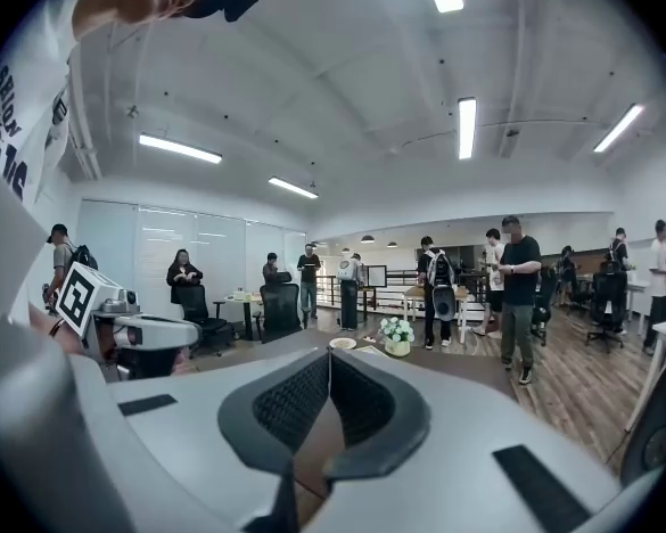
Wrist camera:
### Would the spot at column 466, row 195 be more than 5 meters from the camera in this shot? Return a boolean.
false

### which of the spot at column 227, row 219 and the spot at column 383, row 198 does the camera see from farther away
The spot at column 383, row 198 is farther.

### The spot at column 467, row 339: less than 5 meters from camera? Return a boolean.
true

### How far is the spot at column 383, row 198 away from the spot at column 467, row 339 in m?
Approximately 3.48 meters.

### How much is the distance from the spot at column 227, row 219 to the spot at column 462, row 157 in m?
About 4.49 meters.

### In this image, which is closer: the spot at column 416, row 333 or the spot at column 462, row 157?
The spot at column 462, row 157 is nearer the lens.

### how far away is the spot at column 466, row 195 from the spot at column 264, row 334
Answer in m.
Around 4.40 meters, point to point.

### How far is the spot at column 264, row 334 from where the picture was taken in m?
The spot at column 264, row 334 sits about 1.97 meters away.

